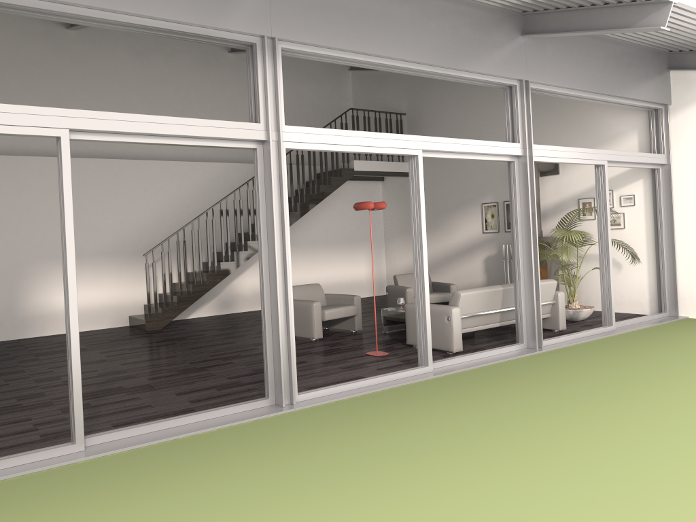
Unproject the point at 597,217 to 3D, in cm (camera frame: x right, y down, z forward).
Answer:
(327, -26, 789)

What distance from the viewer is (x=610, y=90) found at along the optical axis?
7.80 meters

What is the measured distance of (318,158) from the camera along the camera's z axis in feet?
47.4

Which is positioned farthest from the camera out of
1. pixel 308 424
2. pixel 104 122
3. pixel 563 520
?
pixel 308 424

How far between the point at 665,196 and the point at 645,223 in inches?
21.1

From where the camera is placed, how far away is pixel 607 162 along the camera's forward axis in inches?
308

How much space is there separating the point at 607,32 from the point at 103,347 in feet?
24.6

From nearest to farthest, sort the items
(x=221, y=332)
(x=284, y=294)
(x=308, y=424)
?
(x=308, y=424)
(x=284, y=294)
(x=221, y=332)

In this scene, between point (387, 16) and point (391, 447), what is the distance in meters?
3.87

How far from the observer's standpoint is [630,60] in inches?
318

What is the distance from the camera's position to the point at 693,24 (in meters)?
6.48

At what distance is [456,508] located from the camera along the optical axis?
3.02 meters

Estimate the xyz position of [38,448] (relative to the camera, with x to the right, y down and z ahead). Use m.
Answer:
(-2.19, 1.49, 4.26)

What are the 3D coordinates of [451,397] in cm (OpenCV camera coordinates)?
(87, 134, 507)

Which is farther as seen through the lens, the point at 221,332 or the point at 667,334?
the point at 221,332

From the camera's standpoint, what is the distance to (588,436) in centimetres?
396

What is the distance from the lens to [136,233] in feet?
36.0

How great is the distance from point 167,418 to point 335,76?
11.6 meters

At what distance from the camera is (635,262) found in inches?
356

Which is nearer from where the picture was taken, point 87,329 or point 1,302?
point 1,302

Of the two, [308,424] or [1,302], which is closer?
[308,424]

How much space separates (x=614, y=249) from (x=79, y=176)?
900cm

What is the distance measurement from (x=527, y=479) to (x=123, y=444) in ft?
8.85
